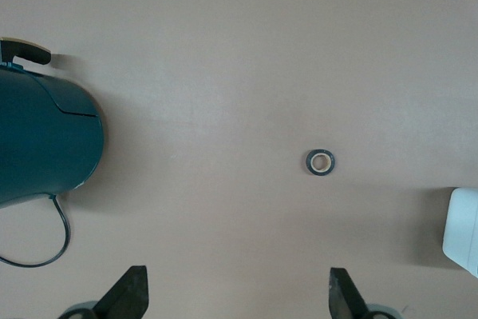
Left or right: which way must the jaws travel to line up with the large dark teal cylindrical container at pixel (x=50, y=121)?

left

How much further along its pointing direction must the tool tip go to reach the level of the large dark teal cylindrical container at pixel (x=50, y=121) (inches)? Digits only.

12

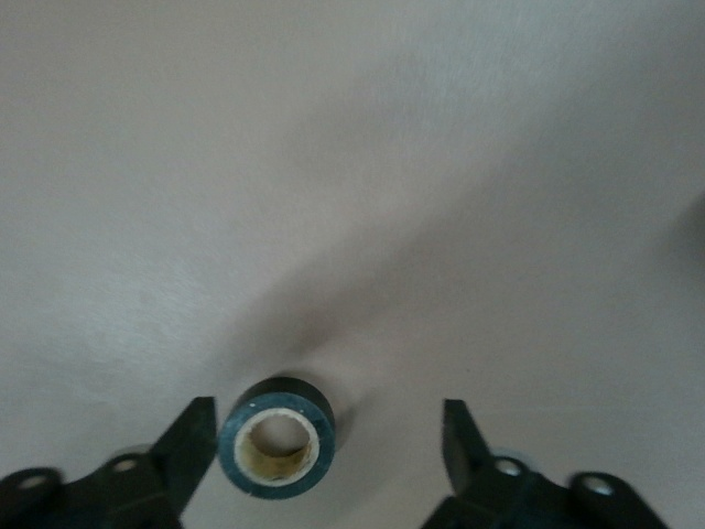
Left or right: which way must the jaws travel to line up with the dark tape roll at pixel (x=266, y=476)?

left

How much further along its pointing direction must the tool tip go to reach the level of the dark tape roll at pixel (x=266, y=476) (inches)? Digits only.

1

